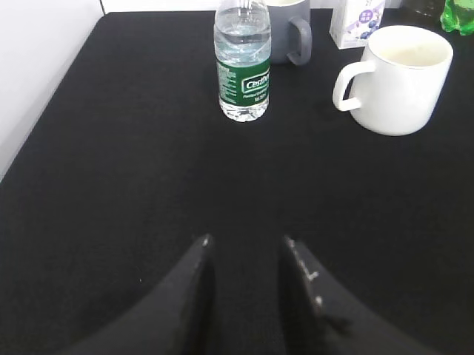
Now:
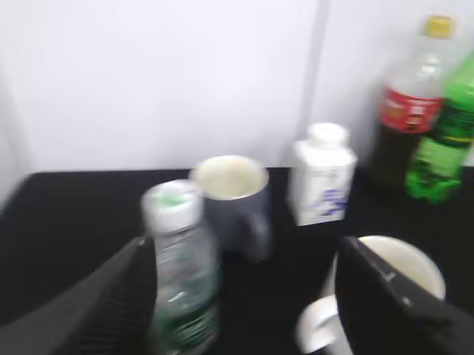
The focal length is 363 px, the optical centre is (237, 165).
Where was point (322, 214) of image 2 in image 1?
[359, 37]
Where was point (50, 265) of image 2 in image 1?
[132, 68]
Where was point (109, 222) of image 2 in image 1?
[174, 44]
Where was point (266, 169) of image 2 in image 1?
[310, 11]
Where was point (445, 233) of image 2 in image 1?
[471, 55]
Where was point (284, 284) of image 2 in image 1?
[322, 83]
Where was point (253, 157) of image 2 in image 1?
out of view
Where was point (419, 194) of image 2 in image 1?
[452, 27]
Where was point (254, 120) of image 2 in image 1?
out of view
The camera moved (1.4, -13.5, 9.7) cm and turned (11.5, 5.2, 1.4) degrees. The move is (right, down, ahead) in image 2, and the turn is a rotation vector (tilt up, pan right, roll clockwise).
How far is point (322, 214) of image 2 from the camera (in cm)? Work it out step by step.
Same point in image 1: (359, 37)
Lens distortion: small
With the camera's turn undone = (359, 37) rotated by (-11.5, -5.2, -1.4) degrees = (316, 114)
Parallax in y = 114 - 214 = -100 px
Pixels from centre = 114 - 165 = -51 px
Depth = (focal length * move down - pixels from centre * move ahead) / parallax = (363 * (-13.5) - (-51) * 9.7) / (-100) = (-4900.5 - (-494.7)) / (-100) = -4405.8 / (-100) = 44.1 cm
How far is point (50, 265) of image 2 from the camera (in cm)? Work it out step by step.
Same point in image 1: (132, 68)
Lens distortion: small
With the camera's turn undone = (132, 68) rotated by (-11.5, -5.2, -1.4) degrees = (98, 144)
Parallax in y = 144 - 265 = -121 px
Pixels from centre = 144 - 165 = -21 px
Depth = (focal length * move down - pixels from centre * move ahead) / parallax = (363 * (-13.5) - (-21) * 9.7) / (-121) = (-4900.5 - (-203.7)) / (-121) = -4696.8 / (-121) = 38.8 cm
